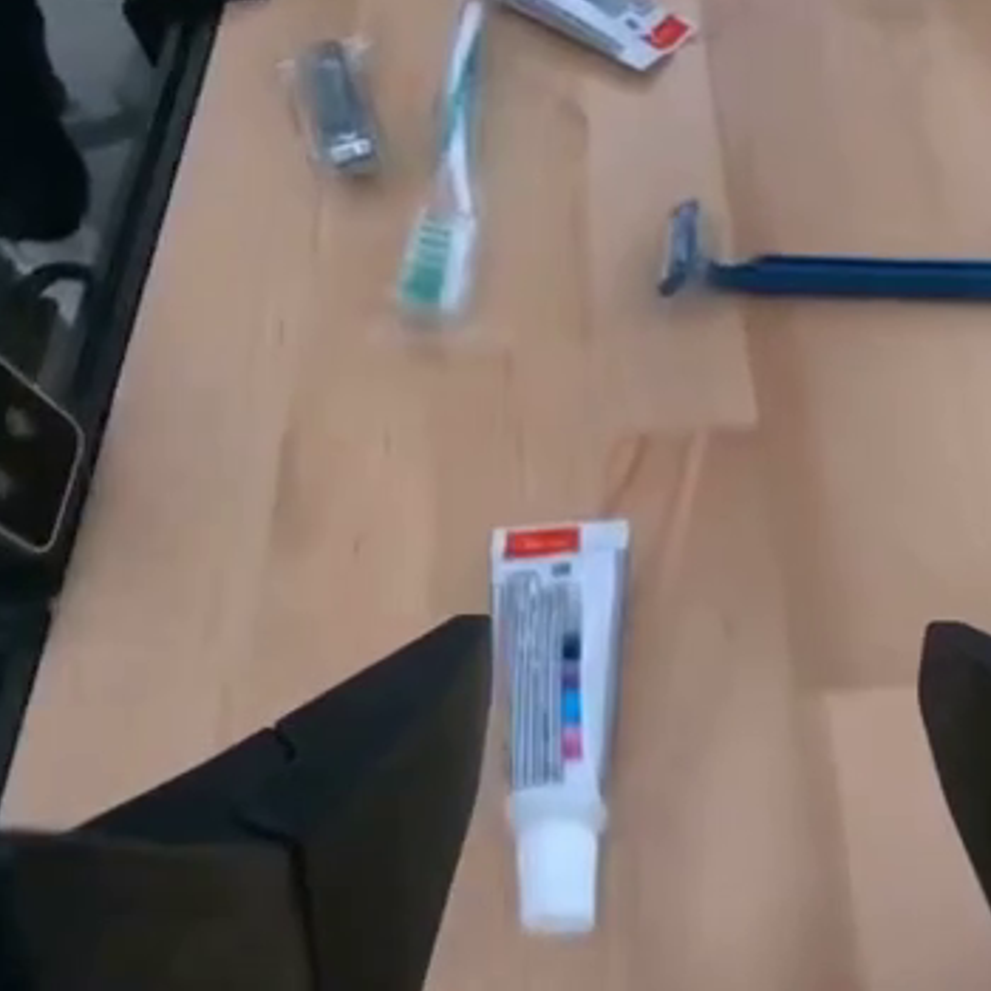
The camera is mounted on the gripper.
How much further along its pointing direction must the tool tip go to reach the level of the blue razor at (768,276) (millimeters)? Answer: About 189 millimeters
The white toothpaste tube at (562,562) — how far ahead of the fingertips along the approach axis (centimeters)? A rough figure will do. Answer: About 12 centimeters
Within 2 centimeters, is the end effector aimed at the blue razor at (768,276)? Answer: No
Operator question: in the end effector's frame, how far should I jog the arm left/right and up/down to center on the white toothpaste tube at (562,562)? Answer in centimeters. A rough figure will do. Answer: Left by 3 centimeters / down by 4 centimeters
